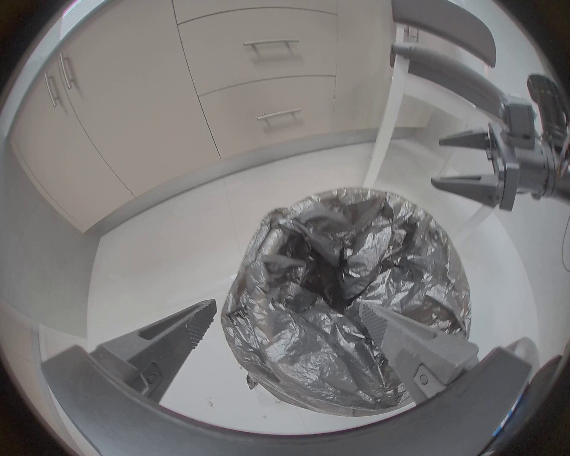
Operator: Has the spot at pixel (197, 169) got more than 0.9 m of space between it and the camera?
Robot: No.
